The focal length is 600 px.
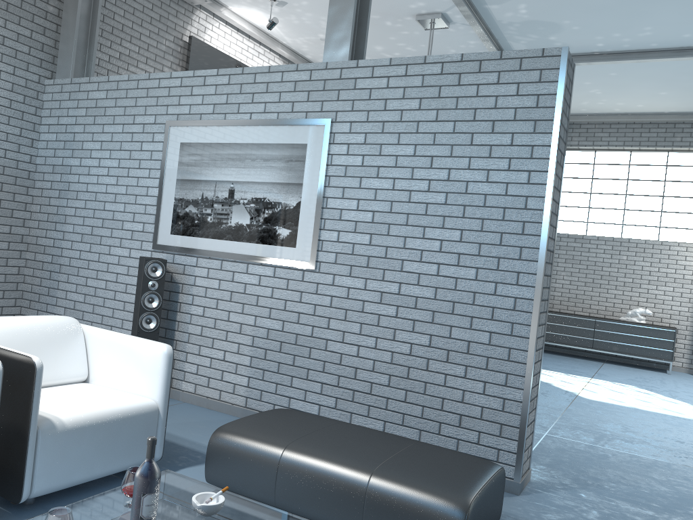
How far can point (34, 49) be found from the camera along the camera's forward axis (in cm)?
531

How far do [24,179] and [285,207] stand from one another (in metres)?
2.76

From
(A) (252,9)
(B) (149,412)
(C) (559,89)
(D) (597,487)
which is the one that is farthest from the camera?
(A) (252,9)

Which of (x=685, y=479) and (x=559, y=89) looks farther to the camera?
(x=685, y=479)

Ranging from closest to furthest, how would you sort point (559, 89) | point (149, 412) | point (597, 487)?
point (149, 412) < point (559, 89) < point (597, 487)

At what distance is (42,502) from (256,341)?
1.80 m

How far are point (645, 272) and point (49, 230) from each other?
8.60 metres

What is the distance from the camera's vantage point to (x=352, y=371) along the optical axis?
3848 millimetres

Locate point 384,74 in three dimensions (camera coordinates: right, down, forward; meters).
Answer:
(0.24, -1.19, 3.84)

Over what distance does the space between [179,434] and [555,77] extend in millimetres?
3066

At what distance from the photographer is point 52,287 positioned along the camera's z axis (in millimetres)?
5247

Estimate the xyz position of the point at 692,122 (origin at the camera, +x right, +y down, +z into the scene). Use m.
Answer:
(5.43, -2.15, 9.42)

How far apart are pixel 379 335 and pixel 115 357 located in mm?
1552

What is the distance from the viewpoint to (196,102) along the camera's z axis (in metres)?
4.57

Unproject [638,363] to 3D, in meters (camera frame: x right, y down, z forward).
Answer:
(4.67, 1.66, 9.60)

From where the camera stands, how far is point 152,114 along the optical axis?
188 inches

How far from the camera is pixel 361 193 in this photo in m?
3.88

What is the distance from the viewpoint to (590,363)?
360 inches

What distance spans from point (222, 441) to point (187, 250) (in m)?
2.02

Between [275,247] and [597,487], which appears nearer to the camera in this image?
[597,487]

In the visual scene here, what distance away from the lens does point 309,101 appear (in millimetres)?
4095

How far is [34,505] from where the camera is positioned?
2580 mm

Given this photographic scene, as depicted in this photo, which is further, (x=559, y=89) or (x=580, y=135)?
(x=580, y=135)
